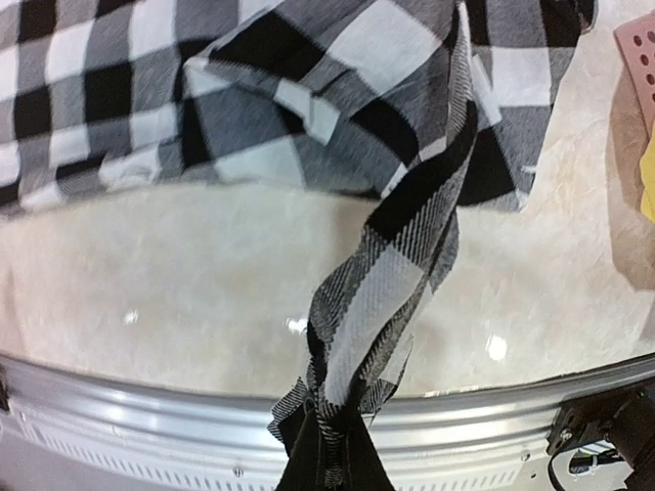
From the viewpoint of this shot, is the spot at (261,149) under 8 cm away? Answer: No.
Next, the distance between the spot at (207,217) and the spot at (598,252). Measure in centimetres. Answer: 28.3 cm.
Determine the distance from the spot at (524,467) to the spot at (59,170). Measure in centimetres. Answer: 47.0 cm.
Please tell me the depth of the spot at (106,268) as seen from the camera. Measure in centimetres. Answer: 21.8 cm.
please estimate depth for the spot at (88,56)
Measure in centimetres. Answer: 17.3 cm.
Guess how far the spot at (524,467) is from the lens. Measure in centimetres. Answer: 27.1 cm.
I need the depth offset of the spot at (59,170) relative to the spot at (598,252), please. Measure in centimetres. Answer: -4.9 cm.
